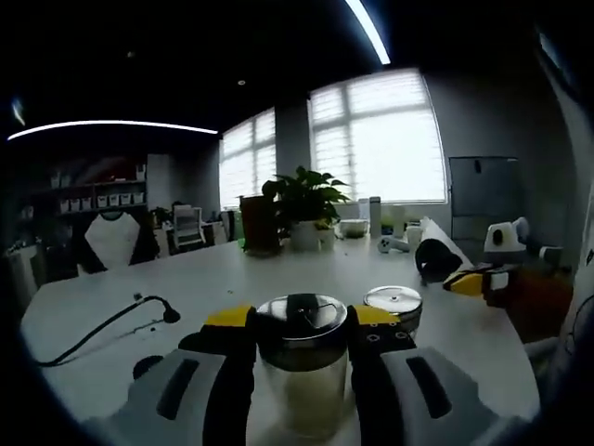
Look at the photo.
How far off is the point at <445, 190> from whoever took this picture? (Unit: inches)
68.3 inches.
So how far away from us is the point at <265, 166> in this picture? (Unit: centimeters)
327.4 centimeters.
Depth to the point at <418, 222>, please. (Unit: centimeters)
123.7 centimeters.
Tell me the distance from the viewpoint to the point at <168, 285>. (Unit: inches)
18.0 inches.
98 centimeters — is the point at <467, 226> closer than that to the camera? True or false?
False.
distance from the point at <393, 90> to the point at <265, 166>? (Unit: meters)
2.387 meters.
